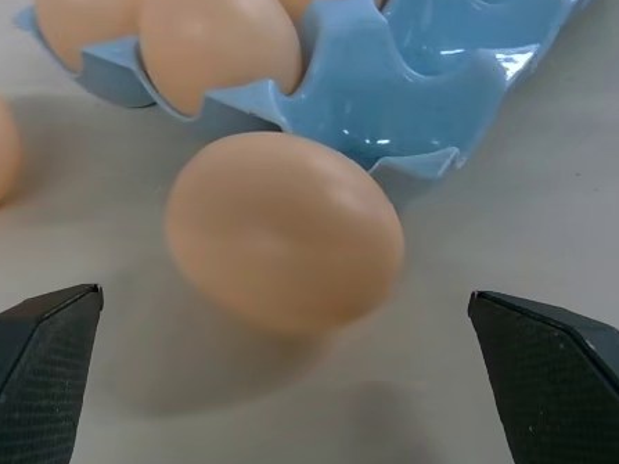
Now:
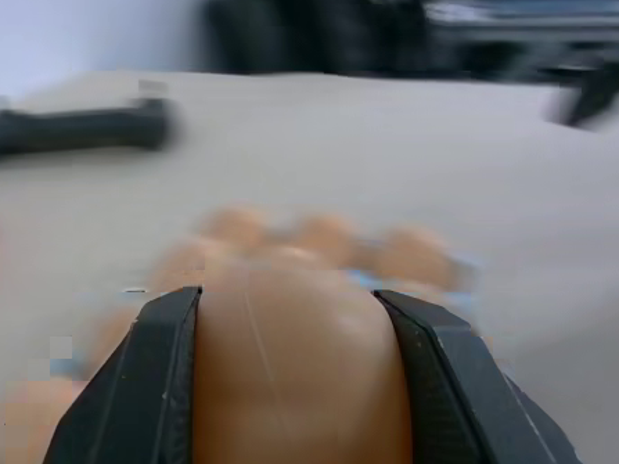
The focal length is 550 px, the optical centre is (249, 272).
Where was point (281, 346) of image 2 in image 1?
moved
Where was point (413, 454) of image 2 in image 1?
on the gripper
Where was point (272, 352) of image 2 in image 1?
moved
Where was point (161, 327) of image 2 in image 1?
on the gripper
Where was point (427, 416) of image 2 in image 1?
on the gripper
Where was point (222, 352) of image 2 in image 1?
moved
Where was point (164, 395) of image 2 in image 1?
on the gripper
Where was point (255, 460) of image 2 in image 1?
moved
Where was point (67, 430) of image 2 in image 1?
on the gripper
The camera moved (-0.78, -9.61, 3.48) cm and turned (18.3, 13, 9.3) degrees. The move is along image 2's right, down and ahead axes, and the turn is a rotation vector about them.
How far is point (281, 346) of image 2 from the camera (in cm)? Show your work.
In image 1: it moved, so can't triangulate
Depth by eye ≈ 8.2 cm
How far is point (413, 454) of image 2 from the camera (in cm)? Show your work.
In image 1: it moves with the camera, so can't triangulate
Depth by eye ≈ 7.9 cm
